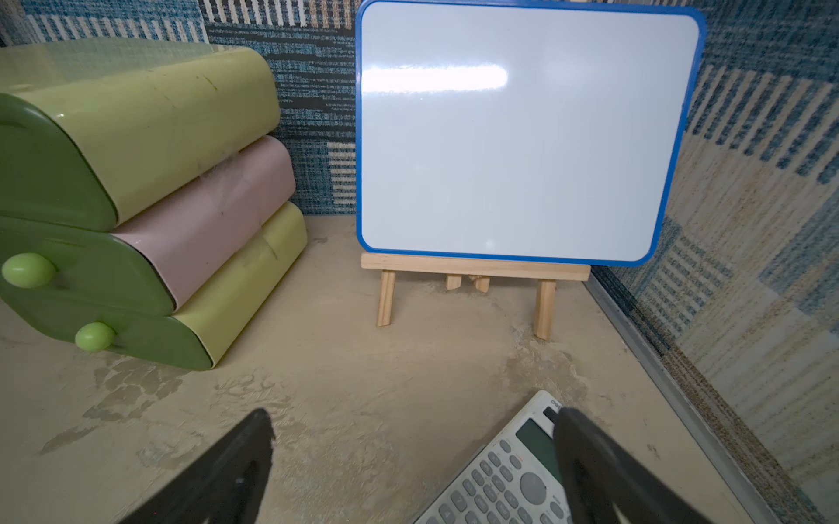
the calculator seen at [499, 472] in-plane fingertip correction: right: 6.3 centimeters; down: 14.8 centimeters
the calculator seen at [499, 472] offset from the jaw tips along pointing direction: 7.2 centimeters
